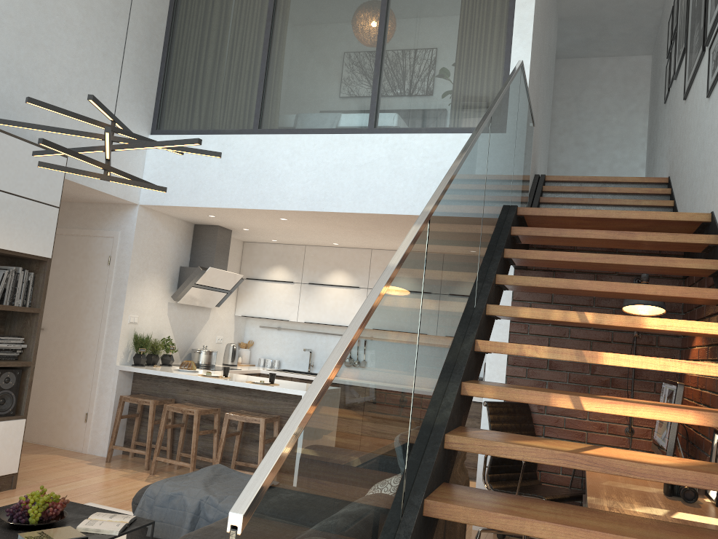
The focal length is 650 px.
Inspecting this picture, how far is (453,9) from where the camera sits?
5.54 m

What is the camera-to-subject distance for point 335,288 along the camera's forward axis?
7.74 m

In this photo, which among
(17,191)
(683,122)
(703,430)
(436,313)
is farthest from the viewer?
(683,122)

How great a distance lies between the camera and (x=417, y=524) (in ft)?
6.41

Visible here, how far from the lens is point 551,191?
19.7 ft

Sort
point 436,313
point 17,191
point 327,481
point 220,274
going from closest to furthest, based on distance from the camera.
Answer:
point 327,481, point 436,313, point 17,191, point 220,274

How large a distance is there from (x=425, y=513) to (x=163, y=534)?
6.65 ft

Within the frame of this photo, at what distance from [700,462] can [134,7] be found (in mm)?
5922

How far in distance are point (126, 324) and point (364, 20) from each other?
3.62 m

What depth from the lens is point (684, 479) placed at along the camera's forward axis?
79.5 inches

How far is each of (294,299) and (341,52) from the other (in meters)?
3.18

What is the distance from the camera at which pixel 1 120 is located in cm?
312

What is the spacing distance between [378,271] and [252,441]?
103 inches

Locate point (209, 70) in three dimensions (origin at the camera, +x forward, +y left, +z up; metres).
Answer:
(6.28, 1.46, 1.94)

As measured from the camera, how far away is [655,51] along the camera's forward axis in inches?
331

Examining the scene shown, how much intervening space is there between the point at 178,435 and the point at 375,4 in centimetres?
436

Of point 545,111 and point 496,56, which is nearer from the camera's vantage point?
point 496,56

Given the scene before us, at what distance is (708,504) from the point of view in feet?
9.83

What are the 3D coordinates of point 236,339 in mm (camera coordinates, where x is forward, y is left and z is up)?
(8204, 1561, -882)

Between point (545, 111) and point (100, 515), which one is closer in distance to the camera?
point (100, 515)

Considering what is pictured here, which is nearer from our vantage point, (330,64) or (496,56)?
(496,56)

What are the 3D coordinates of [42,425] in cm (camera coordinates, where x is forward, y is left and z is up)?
(630, 308, -152)

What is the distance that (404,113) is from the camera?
556cm
